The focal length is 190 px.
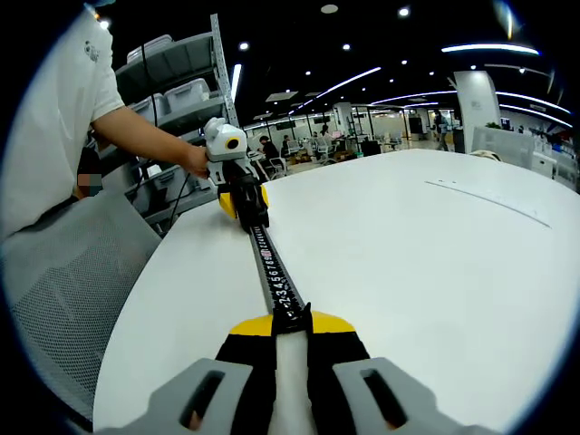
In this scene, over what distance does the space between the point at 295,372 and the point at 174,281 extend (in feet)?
0.64

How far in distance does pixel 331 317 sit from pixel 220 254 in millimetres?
197

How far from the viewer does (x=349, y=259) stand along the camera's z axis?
0.18m

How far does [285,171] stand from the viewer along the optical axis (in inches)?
181.96

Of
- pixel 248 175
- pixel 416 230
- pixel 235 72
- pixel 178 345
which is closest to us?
pixel 178 345

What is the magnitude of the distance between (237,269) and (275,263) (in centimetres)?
5.2

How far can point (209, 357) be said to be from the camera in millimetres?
106

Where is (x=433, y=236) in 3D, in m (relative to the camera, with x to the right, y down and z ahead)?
(0.158, 0.014, 0.172)

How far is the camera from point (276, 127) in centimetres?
527.7

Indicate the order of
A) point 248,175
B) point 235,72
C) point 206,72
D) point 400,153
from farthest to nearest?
point 235,72, point 206,72, point 400,153, point 248,175

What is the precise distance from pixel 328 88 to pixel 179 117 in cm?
532.4

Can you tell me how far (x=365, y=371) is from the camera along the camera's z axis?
0.05m

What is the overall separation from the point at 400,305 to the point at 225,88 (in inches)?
47.23

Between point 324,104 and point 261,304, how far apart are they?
21.095ft

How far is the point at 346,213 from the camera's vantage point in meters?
0.28

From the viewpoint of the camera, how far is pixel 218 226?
0.36m

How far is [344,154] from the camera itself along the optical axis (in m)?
4.40

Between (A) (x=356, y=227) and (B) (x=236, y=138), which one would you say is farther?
(B) (x=236, y=138)

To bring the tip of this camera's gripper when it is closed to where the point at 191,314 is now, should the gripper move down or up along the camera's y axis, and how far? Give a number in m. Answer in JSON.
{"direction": "down", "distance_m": 0.025}

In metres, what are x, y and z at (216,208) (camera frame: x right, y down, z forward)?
(-0.213, -0.043, 0.501)

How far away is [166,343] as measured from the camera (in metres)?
0.12

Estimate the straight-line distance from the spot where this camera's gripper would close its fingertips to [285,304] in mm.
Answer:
11

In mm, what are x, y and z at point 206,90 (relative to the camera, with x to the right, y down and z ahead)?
(-591, -916, 971)

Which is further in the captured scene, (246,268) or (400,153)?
(400,153)

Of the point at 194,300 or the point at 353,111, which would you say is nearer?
the point at 194,300

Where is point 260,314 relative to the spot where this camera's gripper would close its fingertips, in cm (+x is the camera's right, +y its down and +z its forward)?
(-3.0, 1.1, 1.7)

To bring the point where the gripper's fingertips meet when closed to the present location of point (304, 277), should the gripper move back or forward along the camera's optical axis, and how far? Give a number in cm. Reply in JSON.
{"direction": "forward", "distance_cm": 4.8}
